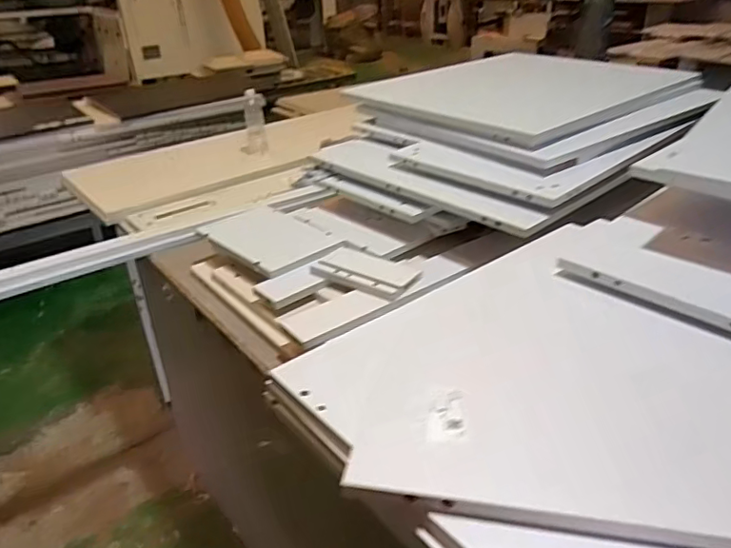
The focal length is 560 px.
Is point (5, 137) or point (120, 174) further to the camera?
point (5, 137)

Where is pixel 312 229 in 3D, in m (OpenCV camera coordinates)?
(-0.115, -0.097, 1.224)

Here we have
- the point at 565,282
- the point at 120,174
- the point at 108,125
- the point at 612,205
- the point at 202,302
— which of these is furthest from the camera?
the point at 108,125

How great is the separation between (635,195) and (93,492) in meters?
1.618

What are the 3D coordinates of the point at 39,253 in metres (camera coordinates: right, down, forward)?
(-1.437, -0.090, 2.474)

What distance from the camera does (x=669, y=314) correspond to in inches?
28.16

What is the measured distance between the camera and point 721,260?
2.638 feet

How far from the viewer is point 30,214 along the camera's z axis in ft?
7.944

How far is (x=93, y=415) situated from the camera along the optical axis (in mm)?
1864

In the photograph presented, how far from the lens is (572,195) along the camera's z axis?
1.054 m

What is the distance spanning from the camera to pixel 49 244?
8.193 ft

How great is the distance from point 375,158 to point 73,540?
129.8 cm

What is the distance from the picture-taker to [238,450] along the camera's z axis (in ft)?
5.378

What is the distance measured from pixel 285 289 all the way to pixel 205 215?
0.557m

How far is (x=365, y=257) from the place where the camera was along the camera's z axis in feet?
3.661

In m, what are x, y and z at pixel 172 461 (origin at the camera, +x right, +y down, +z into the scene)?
(-0.579, 0.565, 1.687)

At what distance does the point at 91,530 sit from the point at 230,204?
3.195ft

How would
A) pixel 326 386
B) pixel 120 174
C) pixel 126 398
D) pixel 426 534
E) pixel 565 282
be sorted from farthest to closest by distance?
pixel 126 398 → pixel 120 174 → pixel 565 282 → pixel 326 386 → pixel 426 534

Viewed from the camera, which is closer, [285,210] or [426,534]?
[426,534]

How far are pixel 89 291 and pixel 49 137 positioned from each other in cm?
69.0

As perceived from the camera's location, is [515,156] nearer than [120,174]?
Yes

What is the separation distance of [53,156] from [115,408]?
48.71 inches

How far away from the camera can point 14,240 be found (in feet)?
7.855
